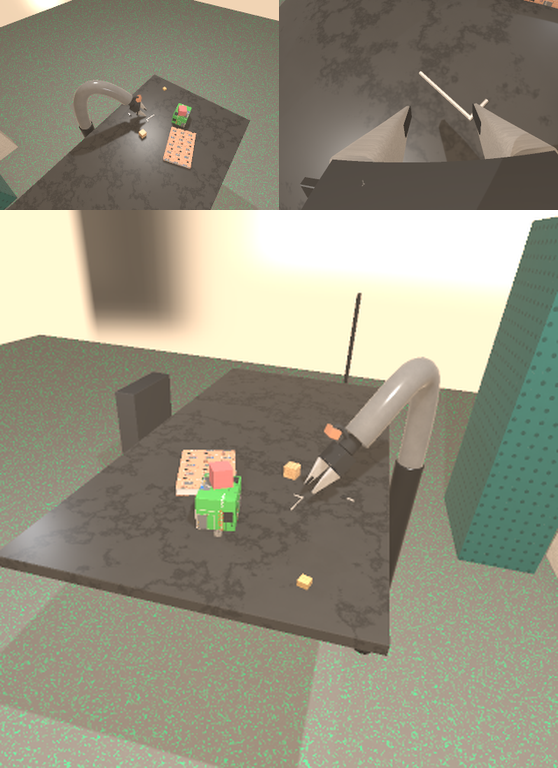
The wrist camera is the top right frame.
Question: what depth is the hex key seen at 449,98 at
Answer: 7.5 in

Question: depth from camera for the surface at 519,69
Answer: 7.5 in

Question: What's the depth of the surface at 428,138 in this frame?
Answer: 7.3 in

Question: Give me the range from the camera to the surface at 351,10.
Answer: 10.3 in

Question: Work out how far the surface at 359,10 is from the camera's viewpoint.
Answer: 10.2 in

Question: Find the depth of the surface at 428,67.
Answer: 8.2 in

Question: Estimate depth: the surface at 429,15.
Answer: 9.1 in

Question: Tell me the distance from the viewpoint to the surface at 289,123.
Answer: 8.6 in

